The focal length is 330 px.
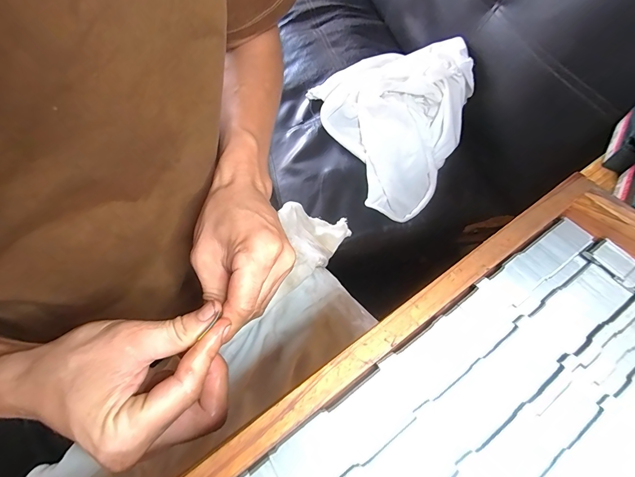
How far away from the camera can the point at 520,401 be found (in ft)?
0.551

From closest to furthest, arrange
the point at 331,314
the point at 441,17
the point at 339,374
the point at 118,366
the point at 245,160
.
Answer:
the point at 339,374, the point at 118,366, the point at 245,160, the point at 331,314, the point at 441,17

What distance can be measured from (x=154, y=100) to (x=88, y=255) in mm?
150

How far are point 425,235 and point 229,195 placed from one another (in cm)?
52.8

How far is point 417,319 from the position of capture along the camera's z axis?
167 millimetres

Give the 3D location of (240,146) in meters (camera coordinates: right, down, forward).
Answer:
(-0.071, -0.085, 0.296)

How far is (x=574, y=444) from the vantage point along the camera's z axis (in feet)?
0.537

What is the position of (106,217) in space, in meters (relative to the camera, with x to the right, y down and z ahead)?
(-0.180, -0.018, 0.273)

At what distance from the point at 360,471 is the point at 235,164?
230mm

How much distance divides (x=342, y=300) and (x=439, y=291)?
324 mm

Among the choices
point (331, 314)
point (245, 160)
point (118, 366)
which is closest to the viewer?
point (118, 366)

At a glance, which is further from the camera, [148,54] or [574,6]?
[574,6]

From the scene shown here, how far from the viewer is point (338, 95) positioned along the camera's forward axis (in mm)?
807

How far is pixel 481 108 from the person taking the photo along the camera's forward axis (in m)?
0.727

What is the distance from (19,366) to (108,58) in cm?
19.5

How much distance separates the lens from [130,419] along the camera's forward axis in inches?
7.23

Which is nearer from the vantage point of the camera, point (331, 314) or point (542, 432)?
point (542, 432)

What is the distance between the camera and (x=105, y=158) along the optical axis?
0.736 feet

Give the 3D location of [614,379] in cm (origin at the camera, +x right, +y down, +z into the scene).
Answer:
(14.4, 6.8, 17.5)

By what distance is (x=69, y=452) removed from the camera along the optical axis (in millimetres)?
301

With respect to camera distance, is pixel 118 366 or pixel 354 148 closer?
pixel 118 366

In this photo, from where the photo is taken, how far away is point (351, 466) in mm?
158

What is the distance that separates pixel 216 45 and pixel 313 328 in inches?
13.26
